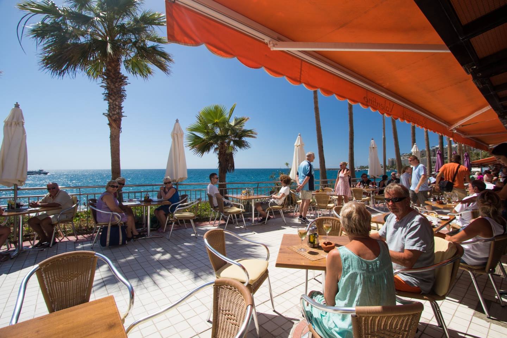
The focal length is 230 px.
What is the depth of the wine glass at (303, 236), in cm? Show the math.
Edges: (301, 227), (301, 244)
Physical size ≈ 15.8 cm
Apparent size = 244 - 227 = 17 px
Depth = focal length * physical size / apparent size = 230 * 15.8 / 17 = 213.8 cm
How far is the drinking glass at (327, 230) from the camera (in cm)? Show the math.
Edges: (329, 223), (326, 241)
Physical size ≈ 19.3 cm
Apparent size = sqrt((329 - 326)^2 + (241 - 223)^2) = 18 px
Depth = focal length * physical size / apparent size = 230 * 19.3 / 18 = 246.6 cm
